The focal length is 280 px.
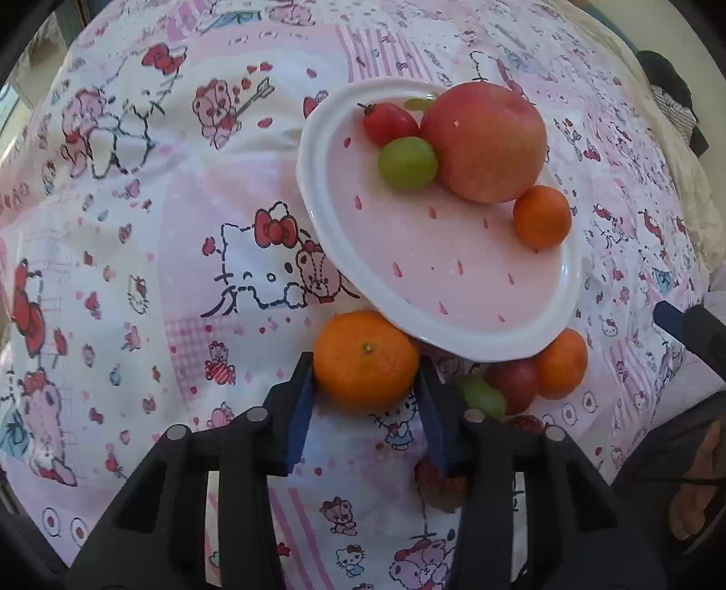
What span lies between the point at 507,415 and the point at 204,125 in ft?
0.792

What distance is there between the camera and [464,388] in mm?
117

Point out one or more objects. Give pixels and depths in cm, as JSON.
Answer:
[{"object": "mandarin", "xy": [365, 359], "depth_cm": 9.9}, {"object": "green grape", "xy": [407, 162], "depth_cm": 13.6}, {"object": "apple", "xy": [483, 141], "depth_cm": 11.9}, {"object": "pink plate", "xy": [454, 272], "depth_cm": 15.4}, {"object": "red fruit", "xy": [515, 384], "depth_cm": 12.1}, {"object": "strawberry", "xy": [443, 488], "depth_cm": 9.9}]

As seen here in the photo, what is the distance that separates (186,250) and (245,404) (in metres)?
0.074

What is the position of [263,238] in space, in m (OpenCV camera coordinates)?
(-0.048, -0.025, 0.125)

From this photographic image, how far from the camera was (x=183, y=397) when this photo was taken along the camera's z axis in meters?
0.102

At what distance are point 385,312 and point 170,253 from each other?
10.0cm

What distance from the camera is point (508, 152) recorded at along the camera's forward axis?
119mm

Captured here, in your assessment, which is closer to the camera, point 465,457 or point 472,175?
point 465,457

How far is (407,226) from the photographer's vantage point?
15.3 centimetres

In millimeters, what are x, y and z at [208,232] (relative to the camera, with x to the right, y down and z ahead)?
(-73, -27, 114)

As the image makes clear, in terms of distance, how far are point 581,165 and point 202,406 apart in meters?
0.369

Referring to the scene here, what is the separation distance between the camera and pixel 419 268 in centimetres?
14.7

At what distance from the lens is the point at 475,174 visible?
0.437 feet

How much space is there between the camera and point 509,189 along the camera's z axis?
0.138 m

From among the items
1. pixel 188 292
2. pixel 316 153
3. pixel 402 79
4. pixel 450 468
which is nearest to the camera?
pixel 450 468

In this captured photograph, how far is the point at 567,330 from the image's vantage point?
0.134m

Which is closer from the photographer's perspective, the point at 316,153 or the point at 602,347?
the point at 316,153
